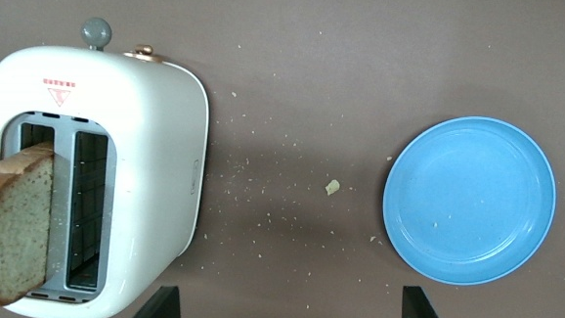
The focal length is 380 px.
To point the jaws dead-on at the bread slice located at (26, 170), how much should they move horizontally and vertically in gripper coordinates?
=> 19.3 cm to the left / 4.0 cm up
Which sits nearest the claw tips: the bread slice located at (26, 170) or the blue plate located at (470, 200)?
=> the bread slice
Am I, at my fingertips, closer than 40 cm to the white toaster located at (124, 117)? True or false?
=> true
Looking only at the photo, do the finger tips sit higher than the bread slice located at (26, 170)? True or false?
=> false
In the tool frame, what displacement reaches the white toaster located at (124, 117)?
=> 13.3 cm to the left / 7.7 cm up / 12.4 cm forward
